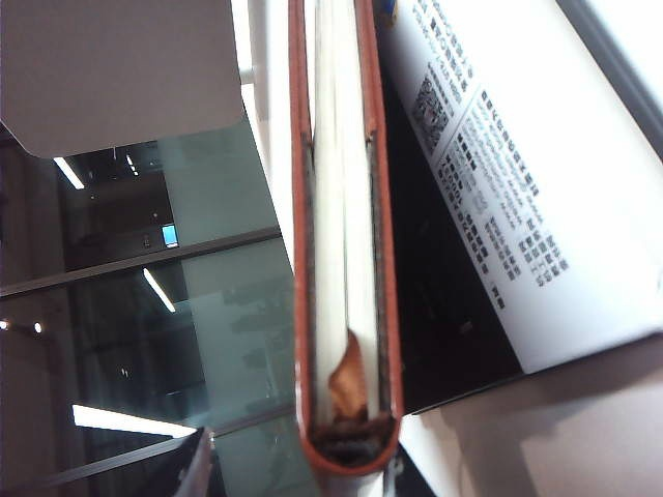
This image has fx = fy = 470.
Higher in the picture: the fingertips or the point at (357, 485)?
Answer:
the fingertips
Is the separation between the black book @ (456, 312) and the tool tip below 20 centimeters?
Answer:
yes
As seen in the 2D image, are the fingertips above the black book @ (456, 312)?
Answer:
no
